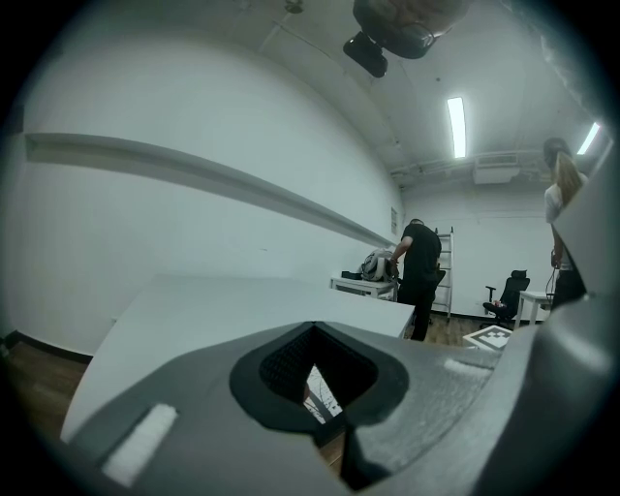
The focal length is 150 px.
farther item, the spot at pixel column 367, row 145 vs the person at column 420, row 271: the spot at pixel column 367, row 145
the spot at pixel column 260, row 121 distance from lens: 0.91 m
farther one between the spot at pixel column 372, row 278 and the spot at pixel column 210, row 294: the spot at pixel column 372, row 278
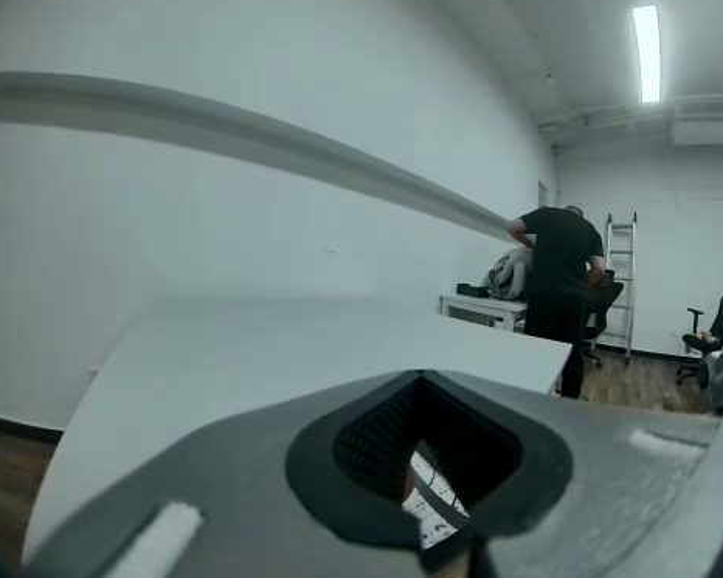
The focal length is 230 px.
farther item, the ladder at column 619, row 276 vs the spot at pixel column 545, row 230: the ladder at column 619, row 276
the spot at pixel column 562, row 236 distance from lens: 0.96 m
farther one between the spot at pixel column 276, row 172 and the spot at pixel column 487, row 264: the spot at pixel column 487, row 264
